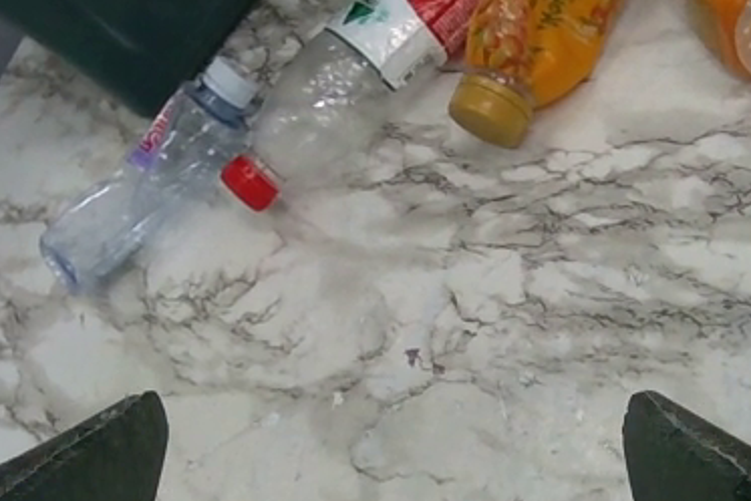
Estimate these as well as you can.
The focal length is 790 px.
Question: Counting objects from the left edge of the photo, would the gold cap at column 488, row 109 be counted before the red cap at column 246, row 180?
Answer: no

Question: Which side of centre, left or right, is the only one the red cap at column 246, row 180 is present in?
Answer: left

